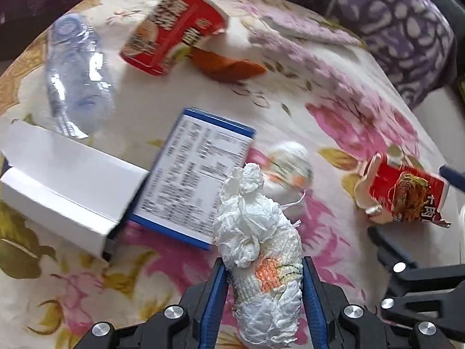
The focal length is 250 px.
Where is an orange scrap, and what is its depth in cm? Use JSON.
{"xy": [225, 64], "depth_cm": 19.5}
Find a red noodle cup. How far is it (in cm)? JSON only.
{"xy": [174, 34], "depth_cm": 16.7}
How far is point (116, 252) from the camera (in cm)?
14.7
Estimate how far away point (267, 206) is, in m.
0.11
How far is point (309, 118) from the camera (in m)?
0.22
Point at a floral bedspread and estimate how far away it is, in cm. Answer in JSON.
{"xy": [67, 321], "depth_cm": 12.1}
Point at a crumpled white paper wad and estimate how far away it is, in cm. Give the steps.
Pixel: (259, 244)
Endpoints: (227, 267), (301, 247)
Span in the image = √((301 - 227)² + (267 - 247)²) = 77 px
Actual span ≈ 3.4 cm
Distance from the camera = focal length × actual span / span in the image = 250 × 3.4 / 77 = 11.0 cm
